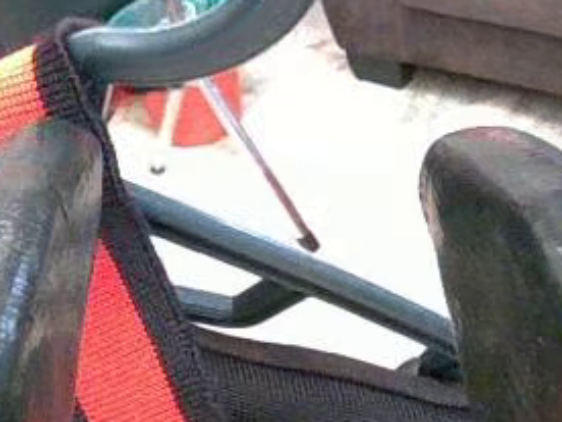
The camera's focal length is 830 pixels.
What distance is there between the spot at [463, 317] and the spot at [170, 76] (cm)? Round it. Approximately 5 cm.
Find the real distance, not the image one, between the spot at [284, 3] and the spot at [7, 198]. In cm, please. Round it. My estimate is 4 cm.
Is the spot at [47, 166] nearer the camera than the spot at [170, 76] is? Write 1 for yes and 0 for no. 1
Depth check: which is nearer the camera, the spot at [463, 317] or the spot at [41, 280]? The spot at [41, 280] is closer.
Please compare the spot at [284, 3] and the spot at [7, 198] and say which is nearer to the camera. The spot at [7, 198], it seems.
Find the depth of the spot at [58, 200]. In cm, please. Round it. It's about 8 cm away.
